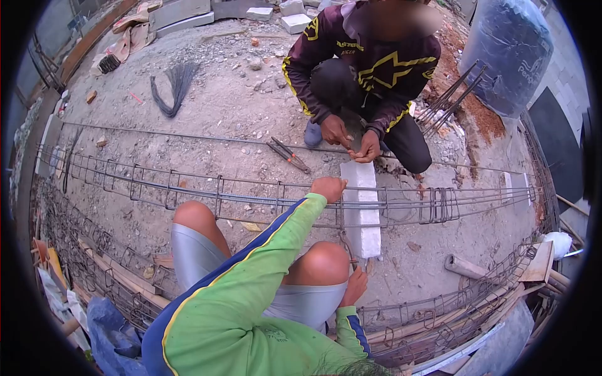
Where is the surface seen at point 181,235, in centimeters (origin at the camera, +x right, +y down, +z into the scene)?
(-26.6, 17.2, 34.2)

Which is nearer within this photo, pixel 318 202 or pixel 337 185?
pixel 318 202

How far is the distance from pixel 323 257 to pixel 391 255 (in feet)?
1.926

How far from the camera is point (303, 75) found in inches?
24.01

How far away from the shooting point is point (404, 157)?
0.667 meters

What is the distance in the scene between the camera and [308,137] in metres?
0.887

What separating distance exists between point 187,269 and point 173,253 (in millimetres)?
58

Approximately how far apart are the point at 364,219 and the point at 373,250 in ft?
0.378

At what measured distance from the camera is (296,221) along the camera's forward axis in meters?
0.383

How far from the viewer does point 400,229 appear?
77.4 cm

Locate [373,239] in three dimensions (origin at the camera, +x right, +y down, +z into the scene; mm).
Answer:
(245, 276, 578)

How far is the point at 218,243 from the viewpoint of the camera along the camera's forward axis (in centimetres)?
36.2

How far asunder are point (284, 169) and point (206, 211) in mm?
467

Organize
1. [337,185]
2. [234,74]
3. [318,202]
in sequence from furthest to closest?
1. [234,74]
2. [337,185]
3. [318,202]

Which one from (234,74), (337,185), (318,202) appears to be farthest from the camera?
(234,74)

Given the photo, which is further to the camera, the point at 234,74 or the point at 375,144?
the point at 234,74

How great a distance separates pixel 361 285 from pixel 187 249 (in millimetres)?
499

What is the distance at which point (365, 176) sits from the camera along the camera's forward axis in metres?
0.641

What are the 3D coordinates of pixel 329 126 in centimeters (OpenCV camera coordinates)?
(9.2, -10.5, 62.7)

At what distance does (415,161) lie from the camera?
633 millimetres

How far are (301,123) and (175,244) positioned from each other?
2.407 feet

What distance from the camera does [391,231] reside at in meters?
0.766
